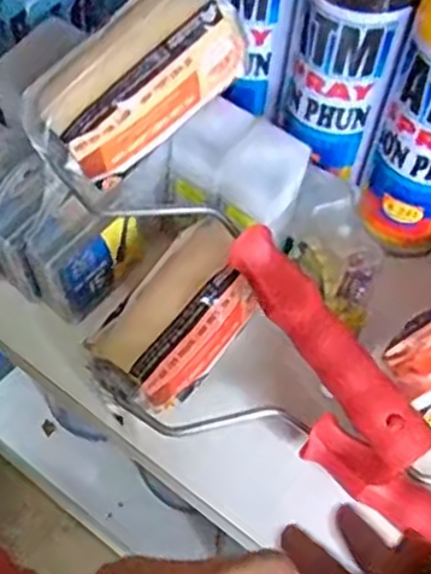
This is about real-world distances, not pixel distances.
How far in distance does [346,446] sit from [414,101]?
186 millimetres

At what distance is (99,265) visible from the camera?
1.522ft

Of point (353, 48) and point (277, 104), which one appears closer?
point (353, 48)

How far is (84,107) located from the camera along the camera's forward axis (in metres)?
0.397

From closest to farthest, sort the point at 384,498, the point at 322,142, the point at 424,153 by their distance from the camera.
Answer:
the point at 384,498 < the point at 424,153 < the point at 322,142

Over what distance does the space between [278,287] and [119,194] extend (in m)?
0.118

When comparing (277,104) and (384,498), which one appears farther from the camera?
(277,104)

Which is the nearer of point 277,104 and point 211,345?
point 211,345

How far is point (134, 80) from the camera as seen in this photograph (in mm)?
394

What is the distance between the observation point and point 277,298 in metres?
0.398

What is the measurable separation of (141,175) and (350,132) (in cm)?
12.9

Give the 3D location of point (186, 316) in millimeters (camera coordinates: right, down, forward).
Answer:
(-16, 16, 421)

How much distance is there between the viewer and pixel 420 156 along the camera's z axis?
0.446 metres

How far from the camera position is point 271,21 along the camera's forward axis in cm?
46.9

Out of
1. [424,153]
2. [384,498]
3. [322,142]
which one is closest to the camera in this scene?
[384,498]

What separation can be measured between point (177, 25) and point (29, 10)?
15.6 centimetres

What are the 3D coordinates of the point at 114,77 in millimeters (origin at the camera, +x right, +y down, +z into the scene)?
(-51, -104, 396)

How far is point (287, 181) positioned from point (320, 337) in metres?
0.092

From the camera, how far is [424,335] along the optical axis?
41.6 cm

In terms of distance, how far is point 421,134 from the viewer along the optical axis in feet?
1.431

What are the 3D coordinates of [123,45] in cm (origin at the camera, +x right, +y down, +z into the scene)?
(-4.7, -12.0, 39.8)

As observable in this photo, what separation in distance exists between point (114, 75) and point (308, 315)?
0.511 ft

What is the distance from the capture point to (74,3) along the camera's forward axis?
1.725 feet
